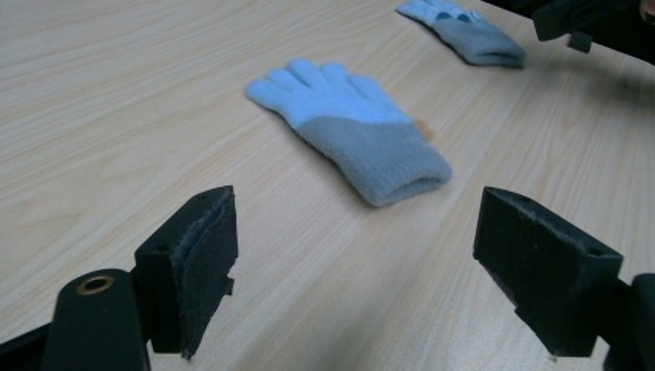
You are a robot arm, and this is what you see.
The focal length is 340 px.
In three-dimensional space, how far apart are the spot at pixel x=331, y=245 and the spot at pixel x=434, y=87?
Answer: 6.5 inches
In three-dimensional space, how far apart are the spot at pixel x=23, y=119 and the spot at pixel x=195, y=221?
Answer: 6.9 inches
In three-dimensional space, how far apart are the spot at pixel x=379, y=88 and the spot at pixel x=164, y=232?
Answer: 7.4 inches
Is the spot at pixel x=379, y=88 further back in the scene than the spot at pixel x=331, y=245? Reply YES or NO.
Answer: YES
What's the distance from my viewpoint to the spot at pixel x=23, y=119?
Answer: 7.0 inches
the depth at the spot at pixel x=164, y=232?
Answer: 2.7 inches
Say the depth of the spot at pixel x=195, y=221.
Answer: 2.9 inches
Need depth of the spot at pixel x=434, y=87 from the camera.
Answer: 10.1 inches
